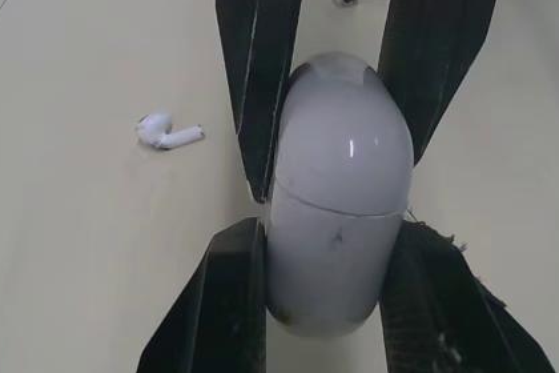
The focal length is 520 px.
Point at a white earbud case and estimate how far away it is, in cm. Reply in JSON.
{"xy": [340, 201], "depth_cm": 7.4}
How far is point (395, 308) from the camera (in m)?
0.076
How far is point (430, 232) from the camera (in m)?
0.078
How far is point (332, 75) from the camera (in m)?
0.087
